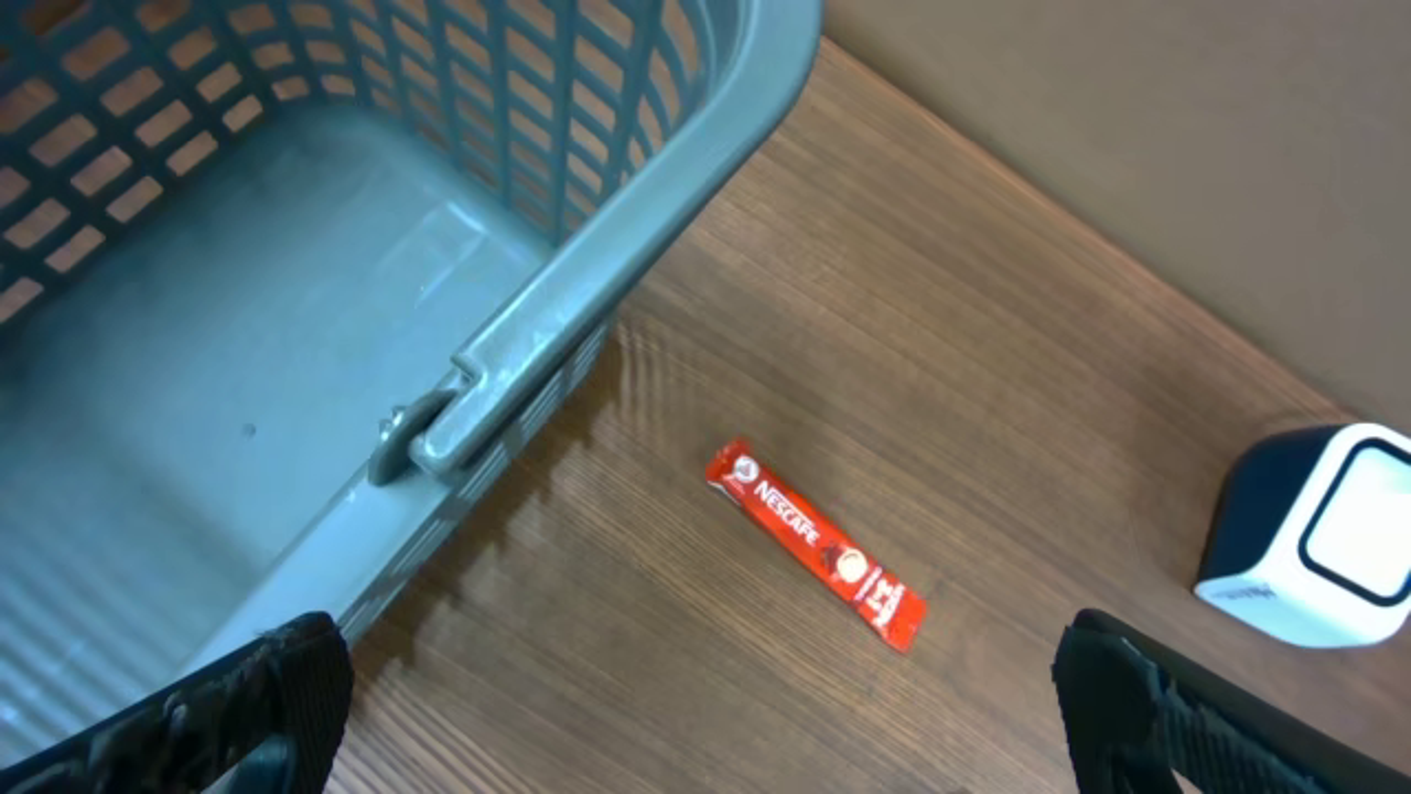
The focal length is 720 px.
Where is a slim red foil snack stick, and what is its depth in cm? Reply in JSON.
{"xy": [889, 605], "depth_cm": 42.1}
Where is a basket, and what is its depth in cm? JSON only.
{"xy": [345, 190], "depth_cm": 41.6}
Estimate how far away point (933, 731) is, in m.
0.412
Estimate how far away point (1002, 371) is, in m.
0.479
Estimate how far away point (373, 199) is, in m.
0.419
